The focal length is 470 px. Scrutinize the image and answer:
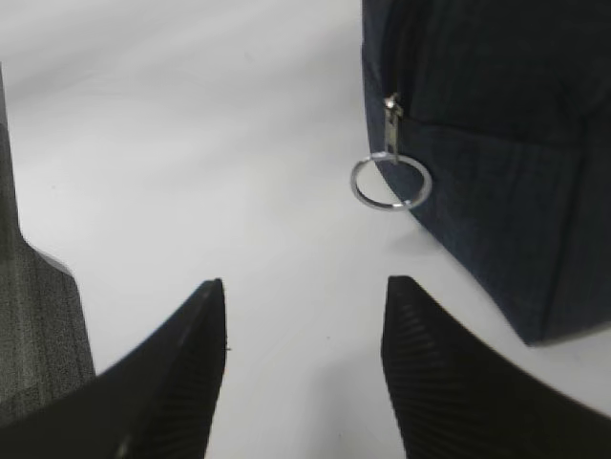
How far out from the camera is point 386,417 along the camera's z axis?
6.74 inches

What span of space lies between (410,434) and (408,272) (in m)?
0.12

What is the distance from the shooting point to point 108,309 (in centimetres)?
22.9

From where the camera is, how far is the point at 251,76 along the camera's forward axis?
0.35 metres

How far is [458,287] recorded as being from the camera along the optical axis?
20.3 centimetres

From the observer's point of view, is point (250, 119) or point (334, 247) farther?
point (250, 119)

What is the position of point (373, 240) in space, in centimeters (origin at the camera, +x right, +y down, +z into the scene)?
(3.2, 1.4, 22.9)

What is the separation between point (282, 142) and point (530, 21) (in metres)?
0.20

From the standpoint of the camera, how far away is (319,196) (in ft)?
0.84

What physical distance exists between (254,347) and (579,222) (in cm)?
13.2

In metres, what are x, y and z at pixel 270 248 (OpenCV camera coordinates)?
(-0.019, 0.018, 0.237)

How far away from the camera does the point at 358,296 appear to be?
0.21 m

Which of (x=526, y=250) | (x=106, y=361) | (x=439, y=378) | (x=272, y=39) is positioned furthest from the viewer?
(x=272, y=39)

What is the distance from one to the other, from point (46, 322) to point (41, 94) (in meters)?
0.90

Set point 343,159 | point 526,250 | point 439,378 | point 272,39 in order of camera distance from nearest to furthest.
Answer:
point 439,378
point 526,250
point 343,159
point 272,39

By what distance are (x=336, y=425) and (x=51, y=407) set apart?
12.6 cm

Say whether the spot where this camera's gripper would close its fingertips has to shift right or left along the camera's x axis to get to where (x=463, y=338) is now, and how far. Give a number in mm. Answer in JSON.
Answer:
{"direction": "right", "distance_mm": 30}

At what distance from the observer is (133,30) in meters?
0.44

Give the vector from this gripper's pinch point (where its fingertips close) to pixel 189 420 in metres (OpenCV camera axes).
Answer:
(-0.021, 0.013, -0.033)

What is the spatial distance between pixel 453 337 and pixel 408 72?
0.08m

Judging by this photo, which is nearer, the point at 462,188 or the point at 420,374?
the point at 420,374

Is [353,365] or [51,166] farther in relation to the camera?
[51,166]

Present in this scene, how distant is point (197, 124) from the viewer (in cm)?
32.5

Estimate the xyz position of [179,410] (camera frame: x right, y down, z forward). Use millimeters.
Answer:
(-22, 34, 80)

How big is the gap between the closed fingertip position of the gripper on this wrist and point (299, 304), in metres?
0.09

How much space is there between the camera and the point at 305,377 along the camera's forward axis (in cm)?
18.8

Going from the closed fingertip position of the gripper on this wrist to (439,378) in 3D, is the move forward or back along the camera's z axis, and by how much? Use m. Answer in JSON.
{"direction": "back", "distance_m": 0.040}
